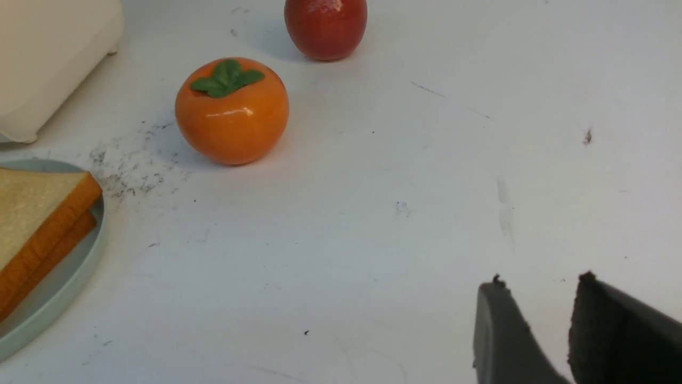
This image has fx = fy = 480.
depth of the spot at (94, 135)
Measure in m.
0.421 m, roughly.
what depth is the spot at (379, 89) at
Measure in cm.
43.2 cm, roughly.
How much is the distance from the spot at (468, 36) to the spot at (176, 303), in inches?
My estimate is 15.0 in.
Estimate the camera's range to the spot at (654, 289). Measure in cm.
Maybe 25.5 cm.
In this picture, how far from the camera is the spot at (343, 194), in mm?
About 334 mm.
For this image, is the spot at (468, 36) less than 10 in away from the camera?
no
